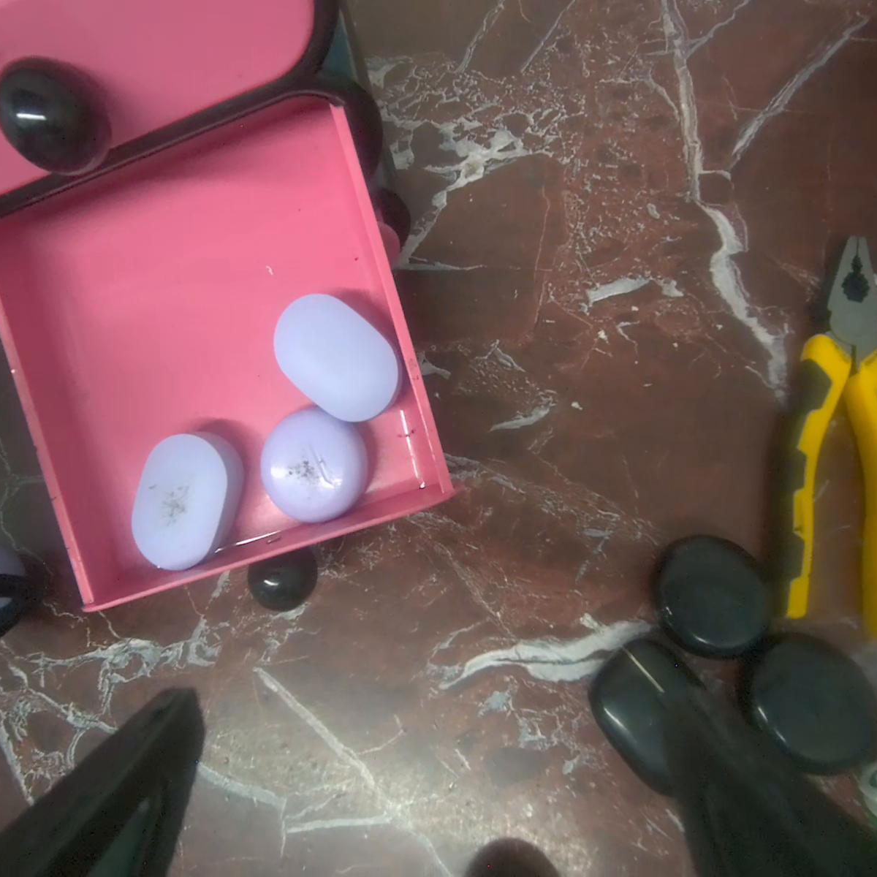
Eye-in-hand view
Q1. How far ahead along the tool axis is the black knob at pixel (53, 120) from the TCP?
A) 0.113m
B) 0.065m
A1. A) 0.113m

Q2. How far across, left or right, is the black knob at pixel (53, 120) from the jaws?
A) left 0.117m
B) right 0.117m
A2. A) left 0.117m

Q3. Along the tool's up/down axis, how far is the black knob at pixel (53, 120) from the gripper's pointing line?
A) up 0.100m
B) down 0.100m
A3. A) up 0.100m

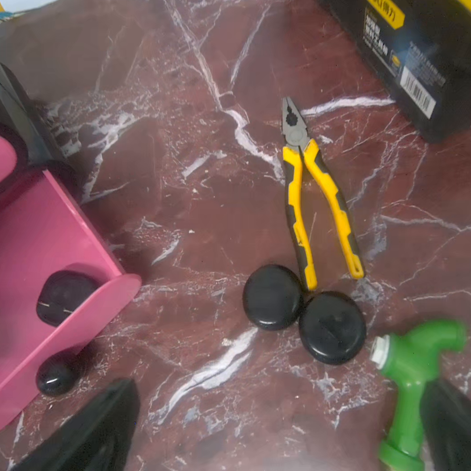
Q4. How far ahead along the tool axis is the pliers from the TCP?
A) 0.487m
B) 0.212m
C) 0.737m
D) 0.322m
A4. B) 0.212m

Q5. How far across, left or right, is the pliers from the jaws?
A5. Right 0.020m

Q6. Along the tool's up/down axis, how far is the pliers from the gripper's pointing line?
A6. Up 0.017m

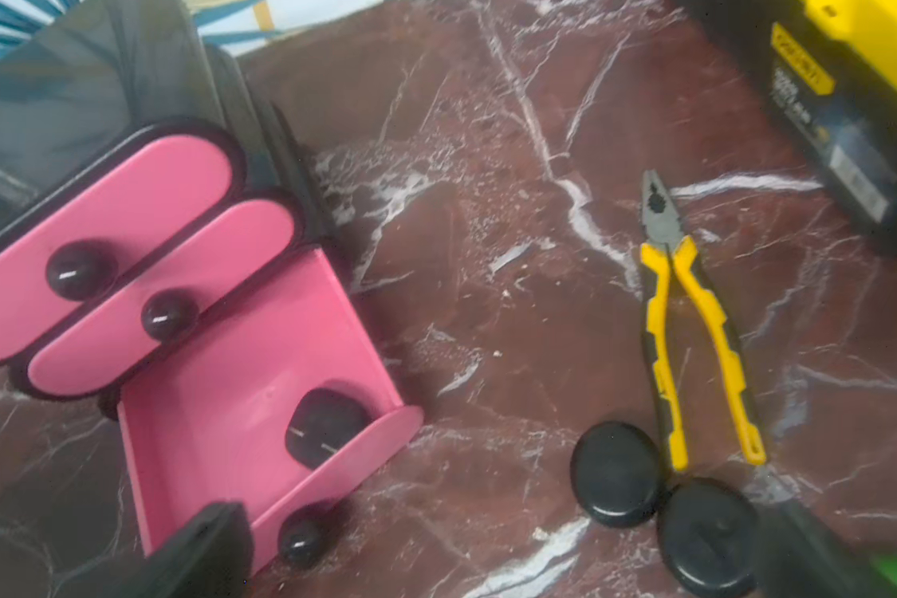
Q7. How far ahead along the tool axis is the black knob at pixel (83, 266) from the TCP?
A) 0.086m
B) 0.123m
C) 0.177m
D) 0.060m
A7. C) 0.177m

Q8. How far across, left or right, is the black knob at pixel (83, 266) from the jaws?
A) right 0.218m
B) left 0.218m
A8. B) left 0.218m

